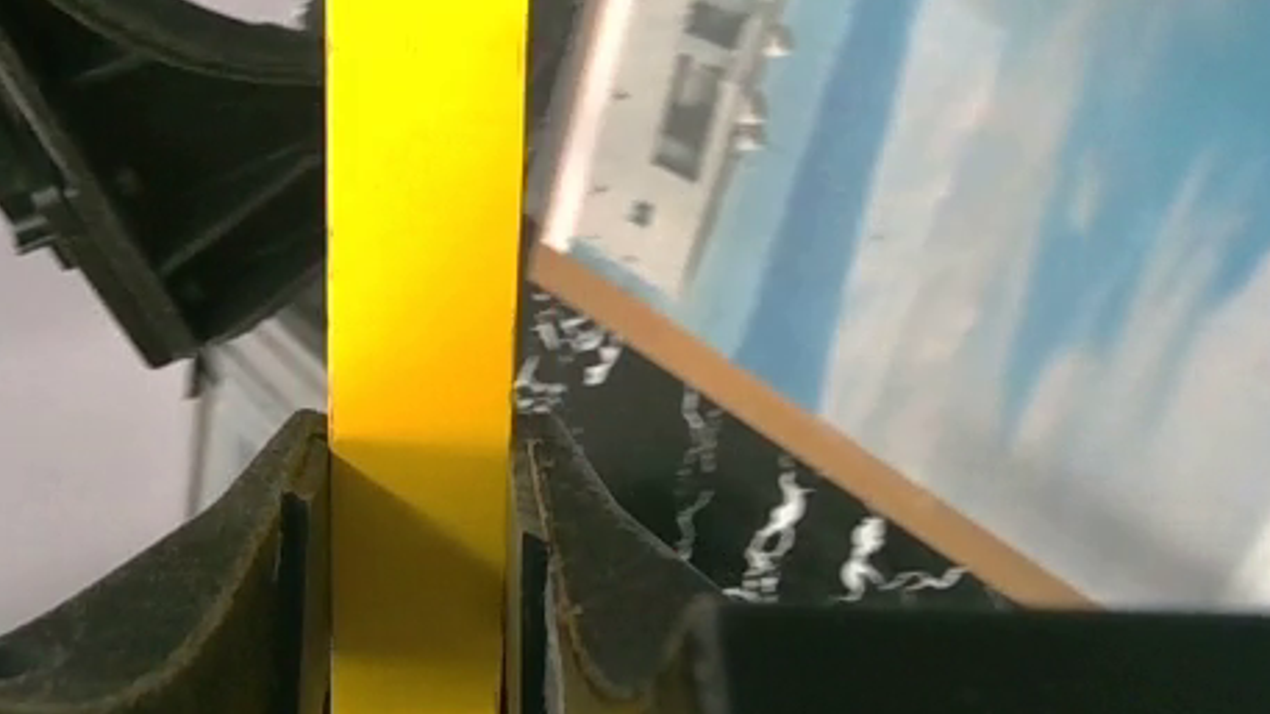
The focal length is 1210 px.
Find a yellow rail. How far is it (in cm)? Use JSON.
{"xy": [432, 31], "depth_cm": 11.7}
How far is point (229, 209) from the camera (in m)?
0.213
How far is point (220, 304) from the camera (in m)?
0.225
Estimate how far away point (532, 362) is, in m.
0.551
